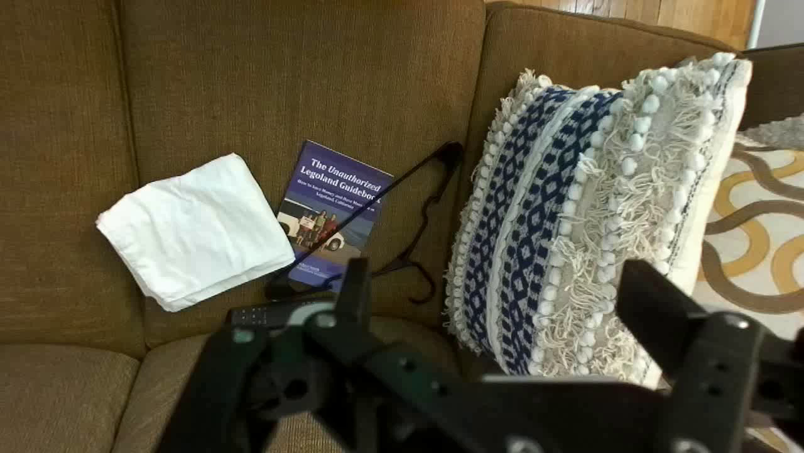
The width of the white cloth is 0.225 m.
The white cloth is at a depth of 0.716 m.
